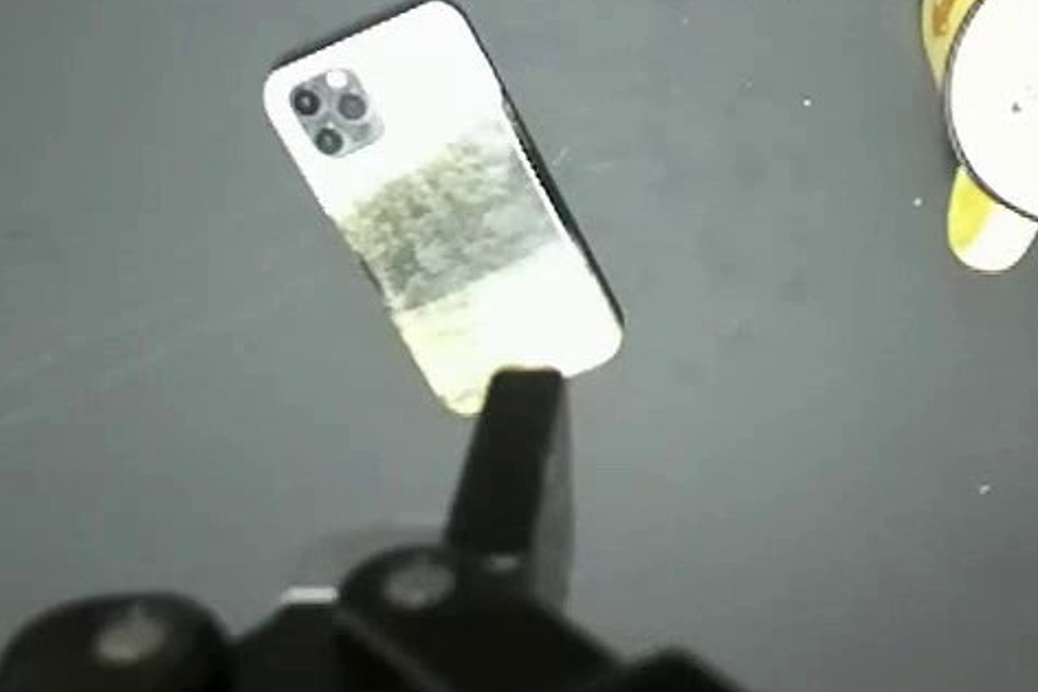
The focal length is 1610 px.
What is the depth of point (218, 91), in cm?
56.0
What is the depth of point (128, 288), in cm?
59.1
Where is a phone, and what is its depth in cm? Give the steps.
Location: (383, 106)
Edges: (359, 256), (535, 165)
Size in pixels = √((535 - 359)² + (256 - 165)²) = 198 px
Actual size ≈ 7.2 cm
Distance = focal length × actual size / size in pixels = 1610 × 7.2 / 198 = 58.5 cm
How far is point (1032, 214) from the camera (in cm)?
49.6
